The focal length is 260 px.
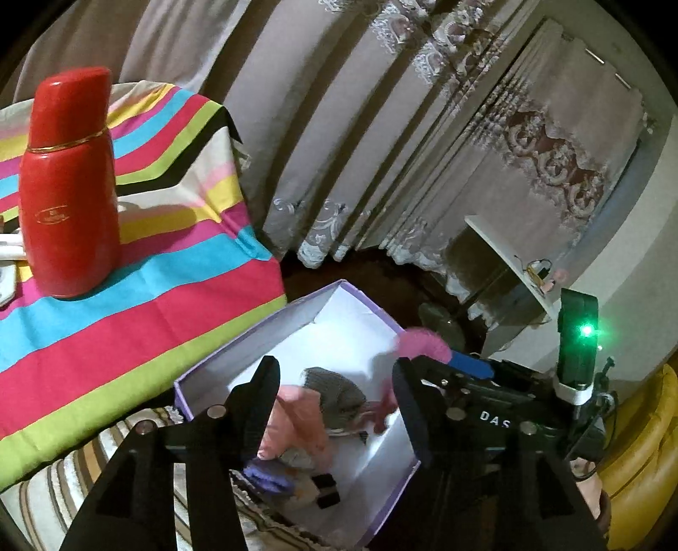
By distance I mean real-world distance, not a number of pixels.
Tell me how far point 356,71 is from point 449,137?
85.9 cm

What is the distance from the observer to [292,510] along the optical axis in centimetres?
22.7

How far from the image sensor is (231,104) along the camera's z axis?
0.48 metres

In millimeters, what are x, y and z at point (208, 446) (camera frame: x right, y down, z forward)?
(-37, 45, 60)

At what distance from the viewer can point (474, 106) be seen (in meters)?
1.00

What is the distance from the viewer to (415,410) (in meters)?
0.09

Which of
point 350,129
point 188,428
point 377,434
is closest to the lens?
point 188,428

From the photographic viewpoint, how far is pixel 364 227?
139.6cm

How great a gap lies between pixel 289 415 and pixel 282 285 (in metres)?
0.17

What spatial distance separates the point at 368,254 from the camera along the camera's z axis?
1.79 metres

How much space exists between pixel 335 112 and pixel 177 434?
32.19 inches

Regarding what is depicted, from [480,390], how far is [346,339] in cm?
32.0

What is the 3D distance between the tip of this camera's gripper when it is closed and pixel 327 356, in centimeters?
31.1

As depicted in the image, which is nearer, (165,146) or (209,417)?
(209,417)

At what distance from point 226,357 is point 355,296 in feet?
0.73

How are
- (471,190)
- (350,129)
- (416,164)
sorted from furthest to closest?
1. (471,190)
2. (416,164)
3. (350,129)

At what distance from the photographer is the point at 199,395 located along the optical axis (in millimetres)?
265

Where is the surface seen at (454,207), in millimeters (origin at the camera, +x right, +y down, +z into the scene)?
(765, -533, 1459)

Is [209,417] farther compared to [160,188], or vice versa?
[160,188]

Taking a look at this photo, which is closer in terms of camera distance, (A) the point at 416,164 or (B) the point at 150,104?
(B) the point at 150,104

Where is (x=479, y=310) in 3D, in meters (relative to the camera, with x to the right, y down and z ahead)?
(1.077, 0.134, 1.710)

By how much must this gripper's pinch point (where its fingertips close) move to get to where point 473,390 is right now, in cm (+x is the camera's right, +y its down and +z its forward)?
(8.9, 2.8, 1.0)

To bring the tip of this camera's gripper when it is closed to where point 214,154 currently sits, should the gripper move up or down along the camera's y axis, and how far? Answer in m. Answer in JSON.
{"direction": "up", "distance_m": 0.248}

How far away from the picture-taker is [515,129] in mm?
1005

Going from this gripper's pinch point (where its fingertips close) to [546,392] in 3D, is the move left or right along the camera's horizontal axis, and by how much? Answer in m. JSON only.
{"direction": "right", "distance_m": 0.158}

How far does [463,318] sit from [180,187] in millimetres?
1873

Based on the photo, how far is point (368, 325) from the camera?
42.1cm
